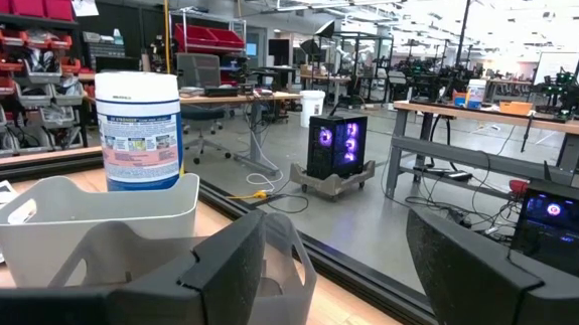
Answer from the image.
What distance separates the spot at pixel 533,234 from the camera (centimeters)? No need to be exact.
162 cm
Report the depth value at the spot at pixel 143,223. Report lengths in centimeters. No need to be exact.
34 cm
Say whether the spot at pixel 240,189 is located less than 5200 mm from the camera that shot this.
yes
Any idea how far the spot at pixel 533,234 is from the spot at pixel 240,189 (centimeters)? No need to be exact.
209 cm
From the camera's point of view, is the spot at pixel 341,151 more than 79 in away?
yes
